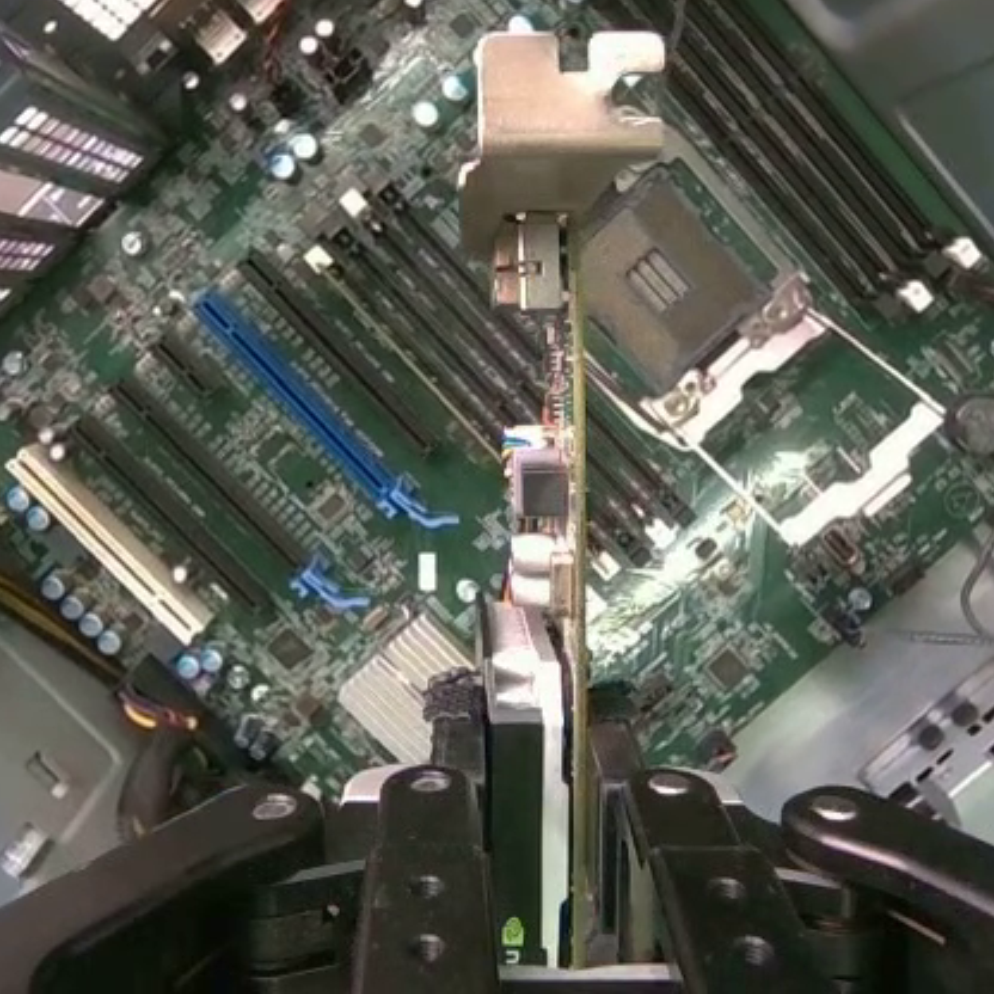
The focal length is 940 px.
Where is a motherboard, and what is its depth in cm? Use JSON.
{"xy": [242, 421], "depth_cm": 32.5}
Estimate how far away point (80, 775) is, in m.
0.291
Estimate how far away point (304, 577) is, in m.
0.320
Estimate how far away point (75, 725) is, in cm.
30.6
